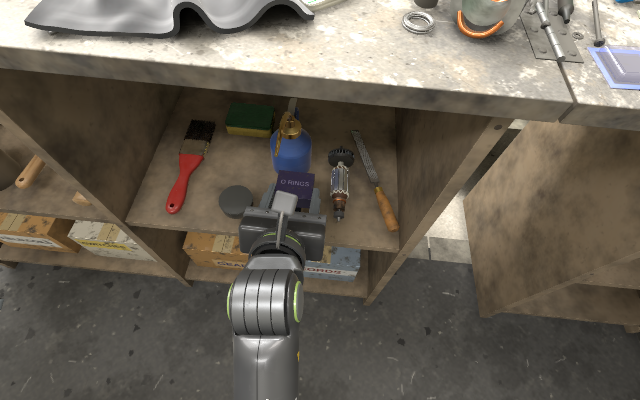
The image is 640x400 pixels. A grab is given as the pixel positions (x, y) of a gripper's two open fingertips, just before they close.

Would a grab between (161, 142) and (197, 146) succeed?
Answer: No

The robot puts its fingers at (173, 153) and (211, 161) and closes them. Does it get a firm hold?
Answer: Yes

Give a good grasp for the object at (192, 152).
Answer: [[169, 162], [215, 162]]

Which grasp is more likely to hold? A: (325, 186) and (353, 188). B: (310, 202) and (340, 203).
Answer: A

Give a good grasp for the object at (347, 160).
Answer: [[325, 188], [353, 190]]

